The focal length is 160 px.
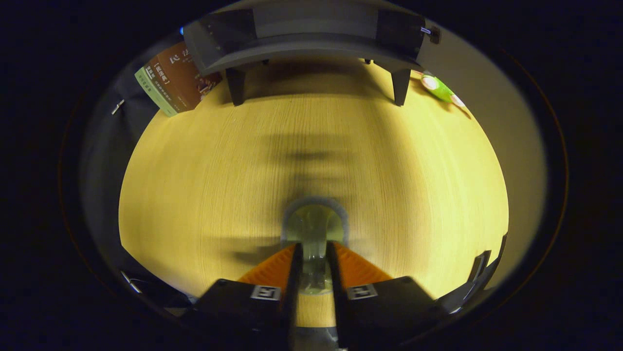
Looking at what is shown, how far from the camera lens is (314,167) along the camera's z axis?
8.08 inches

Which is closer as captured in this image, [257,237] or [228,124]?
[257,237]

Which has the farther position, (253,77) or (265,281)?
(253,77)

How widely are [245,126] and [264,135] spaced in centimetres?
4.4

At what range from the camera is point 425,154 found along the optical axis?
0.693ft

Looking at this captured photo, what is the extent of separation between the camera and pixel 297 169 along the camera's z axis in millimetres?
205

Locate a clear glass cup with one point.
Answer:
(315, 229)

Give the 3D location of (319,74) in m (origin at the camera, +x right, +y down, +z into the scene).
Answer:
(0.007, -0.265, 0.270)

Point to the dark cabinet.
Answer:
(306,39)

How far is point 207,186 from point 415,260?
324 millimetres

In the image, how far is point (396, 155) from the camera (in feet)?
0.69

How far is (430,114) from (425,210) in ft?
0.75

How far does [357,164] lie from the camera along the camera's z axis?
207mm

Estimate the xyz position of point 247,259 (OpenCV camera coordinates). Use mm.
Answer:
(-87, 112, 166)

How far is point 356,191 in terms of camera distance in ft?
0.64

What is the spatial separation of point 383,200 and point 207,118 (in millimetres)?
345

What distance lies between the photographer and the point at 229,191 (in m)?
0.20

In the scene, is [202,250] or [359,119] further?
[359,119]

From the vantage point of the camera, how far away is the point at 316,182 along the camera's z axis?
199 mm

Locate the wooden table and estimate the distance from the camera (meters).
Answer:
[194,171], 0.207 meters
